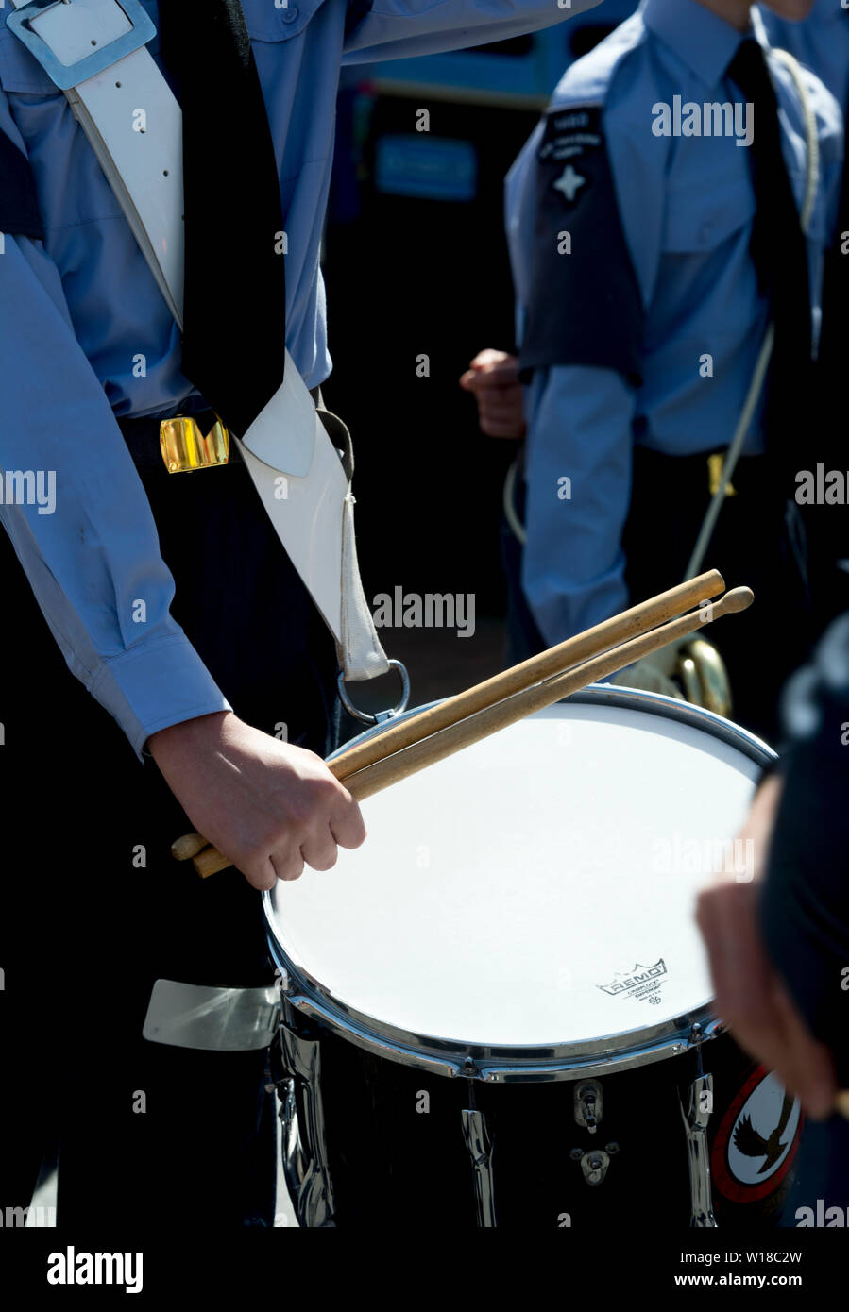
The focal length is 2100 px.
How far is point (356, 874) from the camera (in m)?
1.51
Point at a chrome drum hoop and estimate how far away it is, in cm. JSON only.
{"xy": [526, 1058], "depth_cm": 136.4}
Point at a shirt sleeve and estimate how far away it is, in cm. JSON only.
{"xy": [578, 496], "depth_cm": 203.3}
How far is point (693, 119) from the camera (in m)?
2.00
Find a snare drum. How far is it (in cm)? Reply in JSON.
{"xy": [532, 989], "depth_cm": 141.6}
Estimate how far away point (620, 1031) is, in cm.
136.7
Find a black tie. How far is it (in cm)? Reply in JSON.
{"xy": [775, 266], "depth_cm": 201.2}
